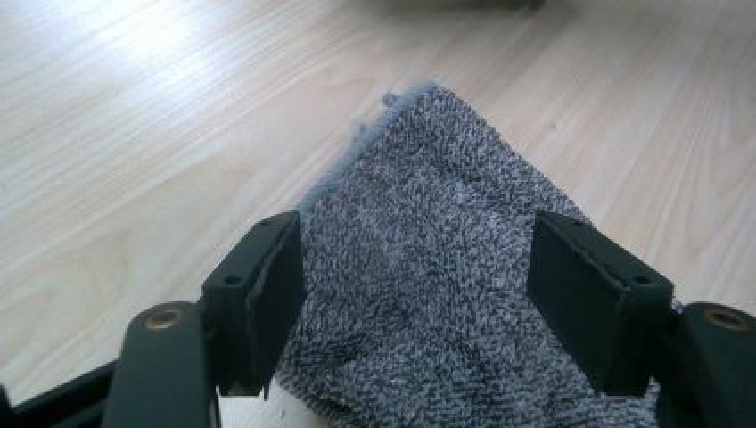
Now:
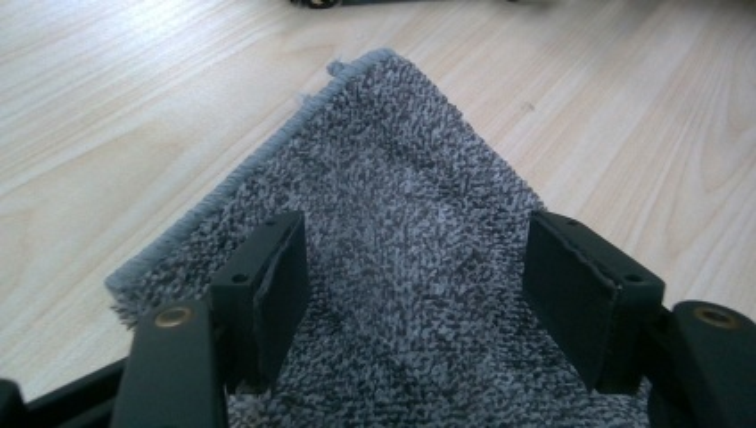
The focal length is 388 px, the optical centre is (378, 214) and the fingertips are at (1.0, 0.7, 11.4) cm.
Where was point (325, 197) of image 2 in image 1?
[388, 209]
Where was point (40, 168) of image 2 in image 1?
[130, 195]
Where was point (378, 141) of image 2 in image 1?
[431, 160]
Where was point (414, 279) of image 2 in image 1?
[477, 276]
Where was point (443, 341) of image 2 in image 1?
[508, 326]
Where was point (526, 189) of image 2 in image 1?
[563, 197]
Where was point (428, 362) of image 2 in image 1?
[498, 344]
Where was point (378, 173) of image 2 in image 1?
[433, 188]
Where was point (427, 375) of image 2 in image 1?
[499, 353]
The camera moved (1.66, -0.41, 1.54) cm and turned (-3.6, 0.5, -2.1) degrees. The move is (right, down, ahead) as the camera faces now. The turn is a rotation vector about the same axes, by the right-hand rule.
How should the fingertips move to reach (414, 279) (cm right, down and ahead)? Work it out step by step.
Match in image 1: (477, 276)
Lens distortion: small
Corrected for the turn = (477, 276) rotated by (3.6, -0.5, 2.1) degrees = (471, 255)
Shift in x = 471 − 414 = 57 px
Pixels from centre = 471 − 378 = 93 px
Depth = (focal length × move right − pixels from centre × move ahead) ÷ shift = (388 × 1.66 − 93 × 1.54) ÷ 57 = (644.08 − 143.22) ÷ 57 = 500.86 ÷ 57 = 8.8 cm
Right of the camera = (x − centre x) × depth ÷ focal length = (414 − 378) × 8.8 ÷ 388 = 0.8 cm
Down from the camera = (y − centre y) × depth ÷ focal length = (279 − 214) × 8.8 ÷ 388 = 1.5 cm
From the fingertips = (right, down, depth) − fingertips = (0.8, 1.5, 8.8) − (1.0, 0.7, 11.4) = (-0.2, 0.8, -2.6) cm
If I closed now, would that point be between the fingertips? maybe
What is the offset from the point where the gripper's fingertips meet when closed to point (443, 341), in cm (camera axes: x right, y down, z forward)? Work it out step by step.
Match in image 1: (508, 326)
Lens distortion: small
Corrected for the turn = (508, 326) rotated by (3.6, -0.5, 2.1) degrees = (499, 304)
Shift in x = 499 − 443 = 56 px
Pixels from centre = 499 − 378 = 121 px
Depth = (focal length × move right − pixels from centre × move ahead) ÷ shift = (388 × 1.66 − 121 × 1.54) ÷ 56 = (644.08 − 186.34) ÷ 56 = 457.74 ÷ 56 = 8.2 cm
Right of the camera = (x − centre x) × depth ÷ focal length = (443 − 378) × 8.2 ÷ 388 = 1.4 cm
Down from the camera = (y − centre y) × depth ÷ focal length = (341 − 214) × 8.2 ÷ 388 = 2.7 cm
From the fingertips = (right, down, depth) − fingertips = (1.4, 2.7, 8.2) − (1.0, 0.7, 11.4) = (0.4, 2.0, -3.2) cm
If I closed now, would that point be between the fingertips? maybe
